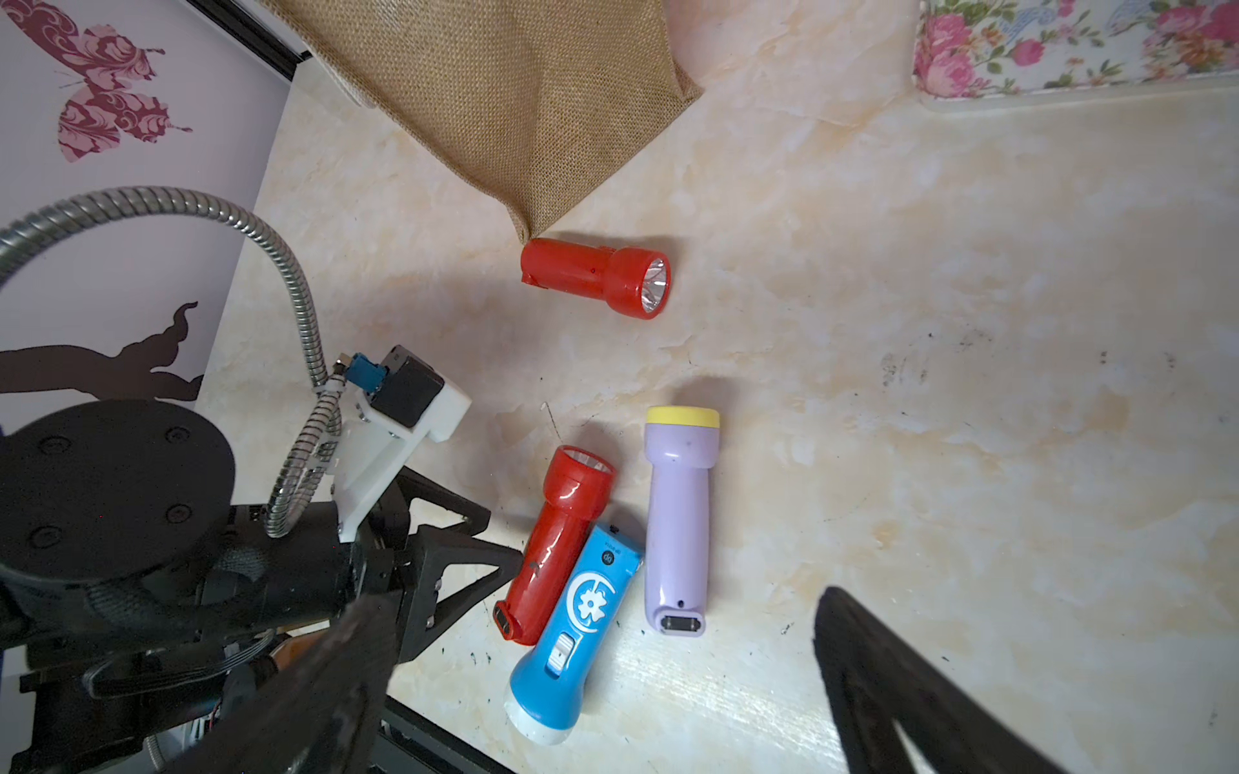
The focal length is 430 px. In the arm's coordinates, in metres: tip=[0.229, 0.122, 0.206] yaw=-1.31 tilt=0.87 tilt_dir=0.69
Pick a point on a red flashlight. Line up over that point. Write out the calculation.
Red flashlight: at (578, 482)
Where the gripper would land: (748, 557)
Offset right in the picture ~ -0.100 m
Offset up in the picture ~ 0.041 m
Picture right, in the arm's axes = (cos(yaw), sin(yaw)) = (cos(-1.31), sin(-1.31)) = (0.258, -0.966)
Picture up, in the arm's axes = (-sin(yaw), cos(yaw)) = (0.966, 0.258)
Move = offset right * picture right + offset up * picture up = -0.100 * (0.258, -0.966) + 0.041 * (0.966, 0.258) = (0.014, 0.107) m
Target = tip + move = (0.229, 0.122) + (0.014, 0.107) = (0.243, 0.229) m
Distance to move = sqrt(0.014**2 + 0.107**2) = 0.108 m
Lined up already (within 0.02 m)? 0.108 >= 0.02, so no
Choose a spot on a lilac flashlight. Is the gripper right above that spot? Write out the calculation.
Lilac flashlight: at (681, 428)
Where the gripper would land: (748, 557)
Offset right in the picture ~ -0.025 m
Offset up in the picture ~ 0.068 m
Picture right, in the arm's axes = (cos(yaw), sin(yaw)) = (cos(-1.31), sin(-1.31)) = (0.258, -0.966)
Picture up, in the arm's axes = (-sin(yaw), cos(yaw)) = (0.966, 0.258)
Move = offset right * picture right + offset up * picture up = -0.025 * (0.258, -0.966) + 0.068 * (0.966, 0.258) = (0.059, 0.042) m
Target = tip + move = (0.229, 0.122) + (0.059, 0.042) = (0.288, 0.164) m
Distance to move = sqrt(0.059**2 + 0.042**2) = 0.072 m
Lined up (within 0.02 m)? 0.072 >= 0.02, so no
